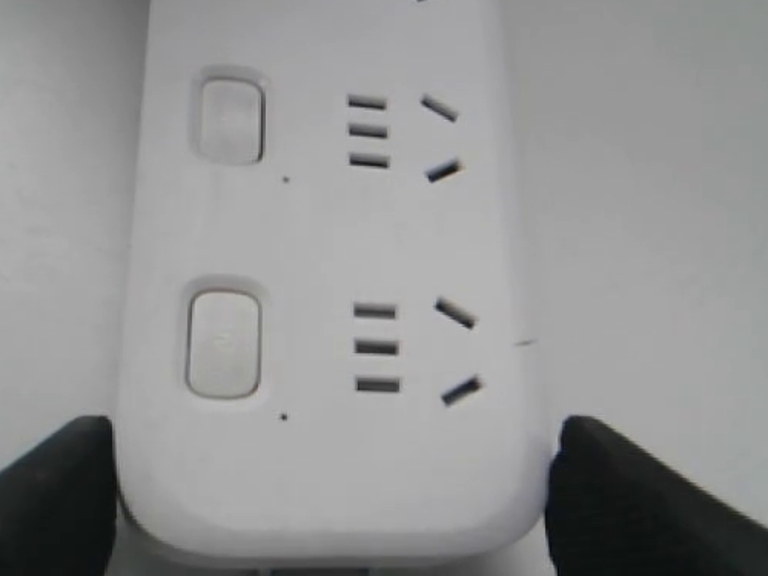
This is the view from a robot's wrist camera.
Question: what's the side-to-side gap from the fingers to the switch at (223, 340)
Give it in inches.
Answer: 0.7 inches left.

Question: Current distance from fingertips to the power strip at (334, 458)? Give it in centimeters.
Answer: About 1.9 centimeters.

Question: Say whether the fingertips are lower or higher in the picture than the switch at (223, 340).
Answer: Lower.

